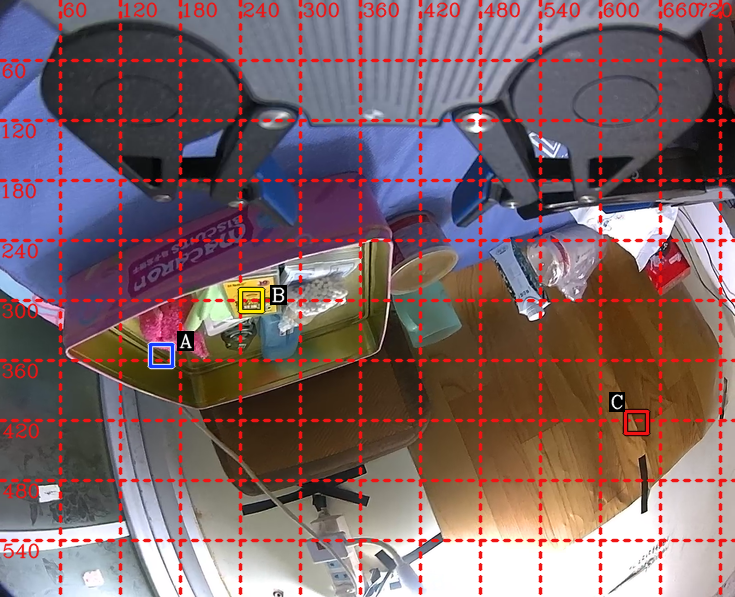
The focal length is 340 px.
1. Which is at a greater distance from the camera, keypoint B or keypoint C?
keypoint C
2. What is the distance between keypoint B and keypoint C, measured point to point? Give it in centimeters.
68.1 centimetres
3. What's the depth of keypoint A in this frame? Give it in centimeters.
38.9 centimetres or so.
